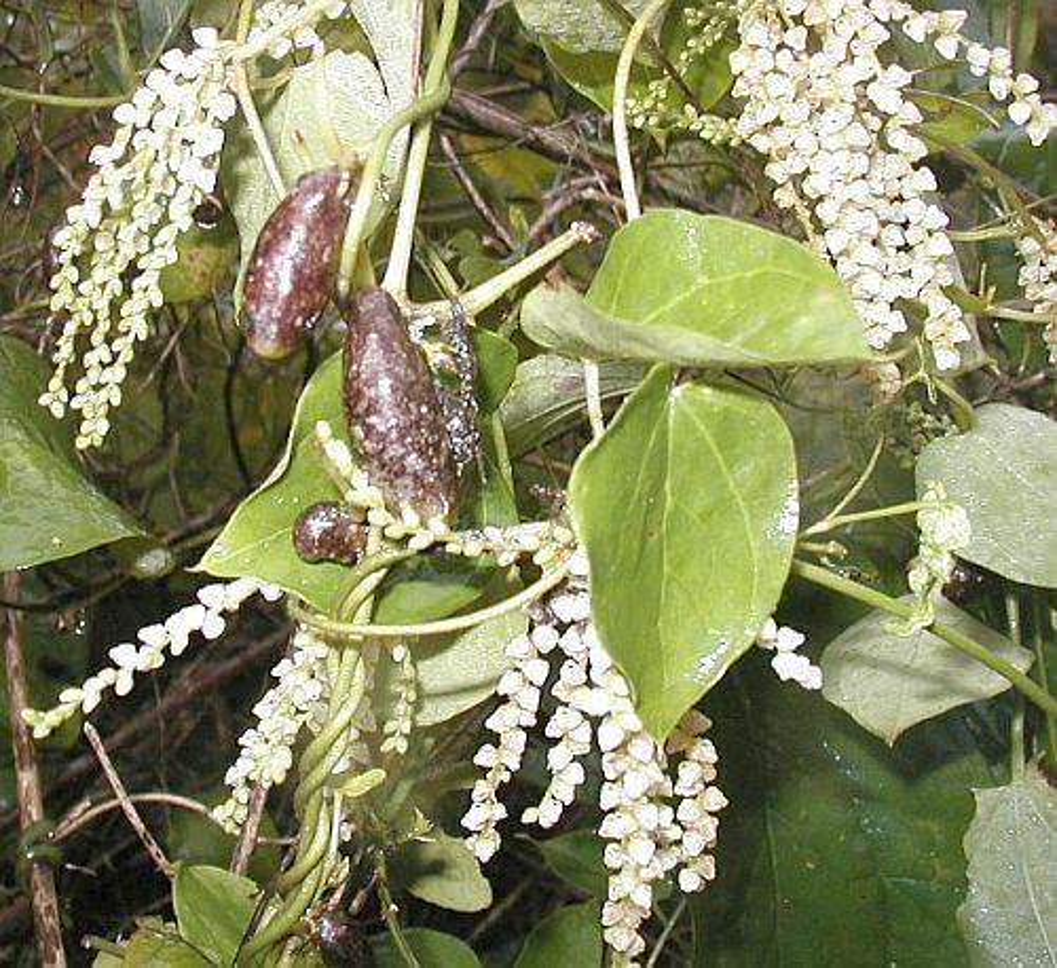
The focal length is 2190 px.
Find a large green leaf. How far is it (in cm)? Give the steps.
Location: (683, 535)
Edges: (662, 734), (700, 387)
Apparent size = sqrt((700 - 662)**2 + (734 - 387)**2) = 349 px
True size ~ 5.8 cm
Distance from the camera = focal length * true size / apparent size = 2190 * 5.8 / 349 = 36.4 cm
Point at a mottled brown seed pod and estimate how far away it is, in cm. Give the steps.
Location: (396, 408)
Edges: (362, 292), (428, 516)
Apparent size = sqrt((428 - 362)**2 + (516 - 292)**2) = 234 px
True size ~ 3.8 cm
Distance from the camera = focal length * true size / apparent size = 2190 * 3.8 / 234 = 35.6 cm
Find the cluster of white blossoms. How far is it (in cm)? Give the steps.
Location: (134, 227)
Edges: (79, 447), (201, 28)
Apparent size = sqrt((201 - 79)**2 + (447 - 28)**2) = 436 px
True size ~ 8.1 cm
Distance from the camera = focal length * true size / apparent size = 2190 * 8.1 / 436 = 40.7 cm
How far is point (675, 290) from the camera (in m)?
0.369
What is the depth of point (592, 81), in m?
0.518
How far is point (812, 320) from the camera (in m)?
0.342
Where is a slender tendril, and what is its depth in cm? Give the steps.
Location: (440, 624)
Edges: (297, 620), (563, 580)
Apparent size = sqrt((563 - 297)**2 + (620 - 580)**2) = 269 px
True size ~ 4.6 cm
Distance from the camera = focal length * true size / apparent size = 2190 * 4.6 / 269 = 37.4 cm
